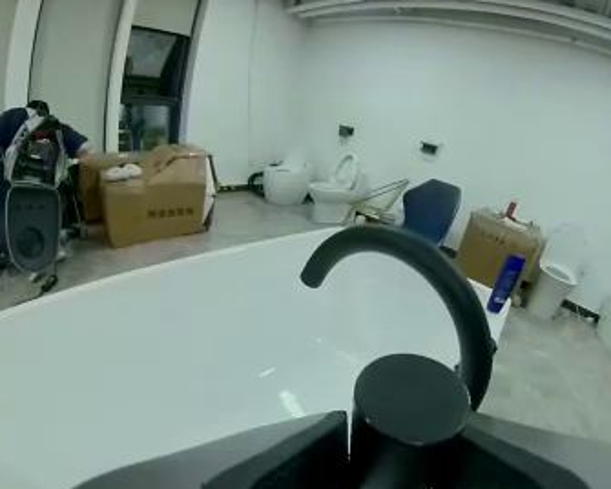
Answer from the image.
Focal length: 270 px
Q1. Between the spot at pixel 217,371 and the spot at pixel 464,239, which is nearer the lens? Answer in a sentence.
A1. Between the spot at pixel 464,239 and the spot at pixel 217,371, the one that comes first in depth is the spot at pixel 217,371.

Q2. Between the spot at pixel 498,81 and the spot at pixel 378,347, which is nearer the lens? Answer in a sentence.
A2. Between the spot at pixel 378,347 and the spot at pixel 498,81, the one that comes first in depth is the spot at pixel 378,347.

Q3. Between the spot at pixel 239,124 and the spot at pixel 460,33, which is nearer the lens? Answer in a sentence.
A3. Between the spot at pixel 460,33 and the spot at pixel 239,124, the one that comes first in depth is the spot at pixel 460,33.

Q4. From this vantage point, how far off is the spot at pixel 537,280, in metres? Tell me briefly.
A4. The depth of the spot at pixel 537,280 is 1.71 m.

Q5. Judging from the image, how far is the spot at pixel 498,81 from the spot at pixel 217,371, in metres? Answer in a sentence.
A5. The distance of the spot at pixel 498,81 from the spot at pixel 217,371 is about 3.16 m.

